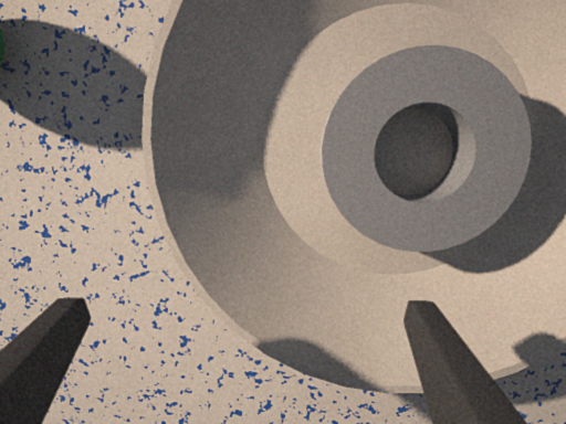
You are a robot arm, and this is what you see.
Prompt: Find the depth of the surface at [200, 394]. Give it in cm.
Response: 16.6cm.

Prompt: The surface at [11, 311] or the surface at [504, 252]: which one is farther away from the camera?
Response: The surface at [11, 311].

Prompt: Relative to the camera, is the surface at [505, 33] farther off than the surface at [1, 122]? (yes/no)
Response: No.

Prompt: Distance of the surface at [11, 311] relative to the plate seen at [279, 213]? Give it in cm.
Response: 12.9cm.

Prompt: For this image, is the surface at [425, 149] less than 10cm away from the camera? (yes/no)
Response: No.

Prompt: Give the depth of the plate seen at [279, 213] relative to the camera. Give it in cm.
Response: 14.5cm.

